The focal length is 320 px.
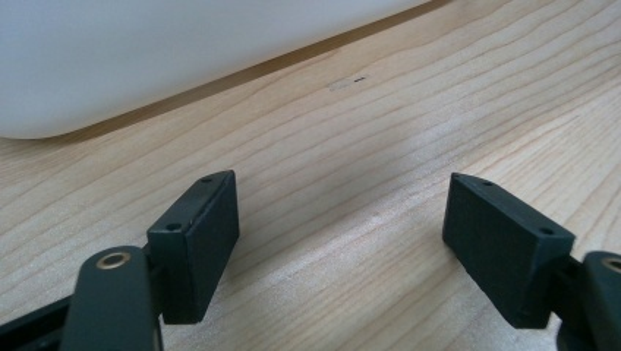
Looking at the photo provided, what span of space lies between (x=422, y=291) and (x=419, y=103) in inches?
3.00

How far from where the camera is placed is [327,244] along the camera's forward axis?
0.338ft

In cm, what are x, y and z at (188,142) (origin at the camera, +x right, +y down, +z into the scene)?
(-4.7, -1.3, 12.3)

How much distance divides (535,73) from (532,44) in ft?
0.068

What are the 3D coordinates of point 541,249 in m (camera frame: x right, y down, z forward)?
(0.041, 0.013, 0.056)

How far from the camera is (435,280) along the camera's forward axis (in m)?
0.098

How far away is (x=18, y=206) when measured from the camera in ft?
0.359

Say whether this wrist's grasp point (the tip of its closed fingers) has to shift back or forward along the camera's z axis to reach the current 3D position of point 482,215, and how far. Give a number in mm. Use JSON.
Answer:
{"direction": "back", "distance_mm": 41}

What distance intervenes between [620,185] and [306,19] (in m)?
0.131

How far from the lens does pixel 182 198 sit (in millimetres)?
77

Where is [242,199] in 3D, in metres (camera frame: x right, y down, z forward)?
(-0.024, 0.008, 0.111)

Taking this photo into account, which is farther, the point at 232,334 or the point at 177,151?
the point at 177,151

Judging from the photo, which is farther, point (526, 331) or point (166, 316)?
point (526, 331)

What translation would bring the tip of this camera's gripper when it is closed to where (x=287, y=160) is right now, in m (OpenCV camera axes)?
(-0.018, -0.013, 0.005)

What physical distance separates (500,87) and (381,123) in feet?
0.189

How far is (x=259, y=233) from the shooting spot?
0.345 feet

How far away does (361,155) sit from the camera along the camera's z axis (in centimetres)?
12.0

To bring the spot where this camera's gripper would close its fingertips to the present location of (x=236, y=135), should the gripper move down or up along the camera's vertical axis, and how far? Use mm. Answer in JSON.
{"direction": "up", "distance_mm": 23}

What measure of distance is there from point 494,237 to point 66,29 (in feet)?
0.399

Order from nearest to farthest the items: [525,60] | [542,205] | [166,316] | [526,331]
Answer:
[166,316] → [526,331] → [542,205] → [525,60]

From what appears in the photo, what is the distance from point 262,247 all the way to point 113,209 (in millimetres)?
54

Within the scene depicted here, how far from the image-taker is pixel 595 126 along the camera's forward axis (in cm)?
12.7

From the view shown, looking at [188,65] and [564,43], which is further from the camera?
[564,43]

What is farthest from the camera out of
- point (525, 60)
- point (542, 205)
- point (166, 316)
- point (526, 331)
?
point (525, 60)

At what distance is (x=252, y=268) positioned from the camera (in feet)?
0.326

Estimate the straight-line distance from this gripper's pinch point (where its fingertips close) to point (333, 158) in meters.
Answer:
0.015

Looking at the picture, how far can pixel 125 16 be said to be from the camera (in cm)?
9.1
